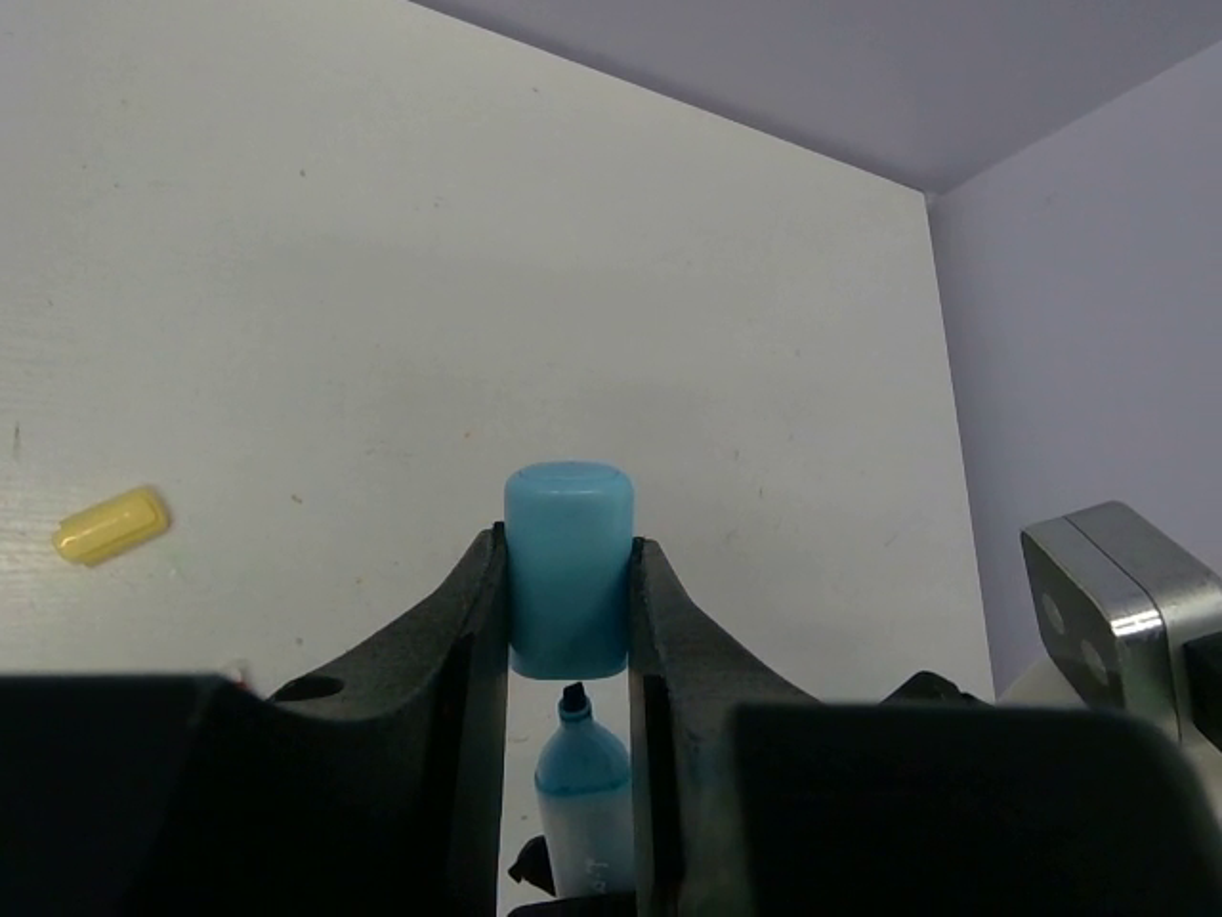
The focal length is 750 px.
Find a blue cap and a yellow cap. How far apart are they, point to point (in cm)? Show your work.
Blue cap: at (566, 507), depth ≈ 13.1 cm
Yellow cap: at (134, 516), depth ≈ 35.1 cm
Offset across the image ≈ 21.8 cm
Depth offset = 35.1 - 13.1 = 22.0 cm
Straight-line distance = sqrt(offset across the image^2 + depth offset^2) = sqrt(21.8^2 + 22.0^2) = 31.0 cm
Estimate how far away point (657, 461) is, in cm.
53.4
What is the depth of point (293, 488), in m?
0.406
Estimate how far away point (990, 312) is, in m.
0.746
